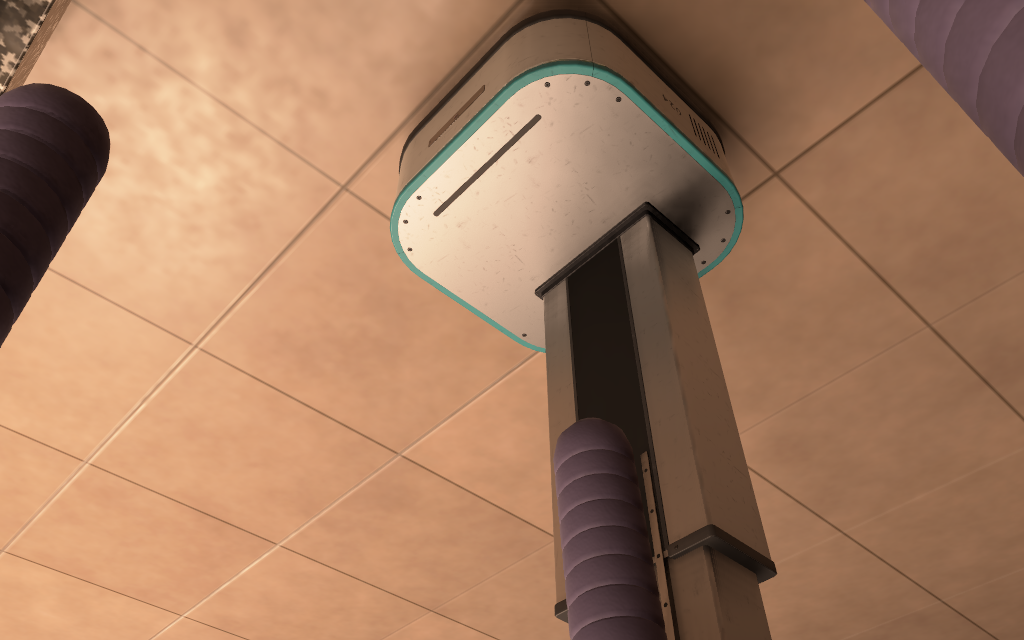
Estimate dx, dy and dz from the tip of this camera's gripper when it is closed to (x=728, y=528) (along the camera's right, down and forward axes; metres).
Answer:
(0.248, 0.259, 0.800)

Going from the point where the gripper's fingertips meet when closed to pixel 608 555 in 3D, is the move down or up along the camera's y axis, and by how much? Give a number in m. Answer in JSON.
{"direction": "down", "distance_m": 0.065}

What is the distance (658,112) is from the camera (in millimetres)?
1246

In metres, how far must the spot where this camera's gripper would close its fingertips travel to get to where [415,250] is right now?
1.294

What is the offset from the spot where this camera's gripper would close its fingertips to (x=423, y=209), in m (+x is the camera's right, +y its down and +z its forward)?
(-0.142, -0.158, 1.222)

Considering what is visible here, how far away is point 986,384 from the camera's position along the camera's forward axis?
6.676 feet

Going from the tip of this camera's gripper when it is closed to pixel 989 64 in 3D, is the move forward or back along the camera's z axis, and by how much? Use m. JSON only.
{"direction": "back", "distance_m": 0.078}

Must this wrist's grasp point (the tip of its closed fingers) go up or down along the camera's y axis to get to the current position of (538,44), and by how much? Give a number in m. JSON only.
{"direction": "up", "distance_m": 0.396}

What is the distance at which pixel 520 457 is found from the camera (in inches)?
87.70

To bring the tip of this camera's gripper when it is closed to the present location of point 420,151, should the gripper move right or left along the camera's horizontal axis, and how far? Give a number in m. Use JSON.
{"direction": "left", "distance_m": 0.149}

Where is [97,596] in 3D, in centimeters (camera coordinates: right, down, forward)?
(-136.0, 90.7, 272.4)

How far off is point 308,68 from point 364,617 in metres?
1.995

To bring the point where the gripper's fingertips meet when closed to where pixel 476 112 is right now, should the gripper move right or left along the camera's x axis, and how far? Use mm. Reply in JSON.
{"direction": "left", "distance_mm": 51}

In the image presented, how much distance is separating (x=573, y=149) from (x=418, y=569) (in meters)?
1.738

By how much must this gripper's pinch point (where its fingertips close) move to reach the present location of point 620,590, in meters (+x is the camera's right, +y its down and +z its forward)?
(0.022, 0.070, 0.005)

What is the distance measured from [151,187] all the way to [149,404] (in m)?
0.675

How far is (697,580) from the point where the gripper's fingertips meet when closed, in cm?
84.3

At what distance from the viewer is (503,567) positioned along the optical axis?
2.607 meters

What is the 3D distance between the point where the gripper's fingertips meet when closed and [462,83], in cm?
131.4

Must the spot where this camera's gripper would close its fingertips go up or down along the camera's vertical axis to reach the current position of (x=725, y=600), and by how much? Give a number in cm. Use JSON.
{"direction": "down", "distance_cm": 31.9}
